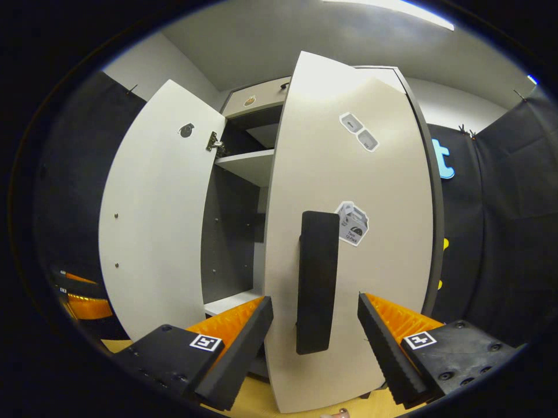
Query: Point (382, 327) nearer to the lens than point (201, 90)? (Y/N)
Result: Y
Query: Point (374, 332) nearer to the lens than point (425, 198)? (Y/N)
Result: Y
Query: Point (176, 236) nearer to the lens than point (447, 162)? (Y/N)
Result: Y
Query: If I drew a straight line from point (374, 332) to point (425, 198), how long would it be (centimeters)? Number only.
Result: 24.9
Query: Give me the range from the camera to point (202, 227). (Unit: centimeters) Number only.
Result: 44.1
Query: What distance is there between point (447, 162) and point (201, 90) (centimeters)? Number only.
Result: 199.2
